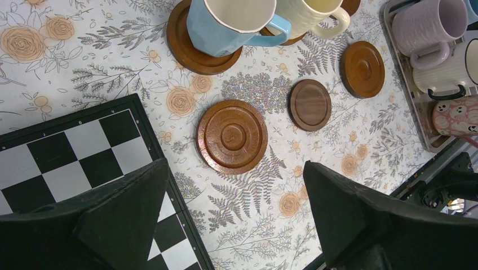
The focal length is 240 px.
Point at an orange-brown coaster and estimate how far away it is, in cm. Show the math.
Location: (231, 138)
Edges: (232, 100), (232, 174)
Apparent size = 174 - 100 = 74 px
Actual size ~ 10.8 cm
Depth = focal length * actual size / apparent size = 240 * 10.8 / 74 = 35.0 cm
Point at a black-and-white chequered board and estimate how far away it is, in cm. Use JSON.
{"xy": [62, 160], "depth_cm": 26.2}
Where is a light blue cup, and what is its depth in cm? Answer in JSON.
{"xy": [216, 23], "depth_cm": 23.7}
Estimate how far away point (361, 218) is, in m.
0.085
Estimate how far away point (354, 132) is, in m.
0.460
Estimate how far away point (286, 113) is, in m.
0.400
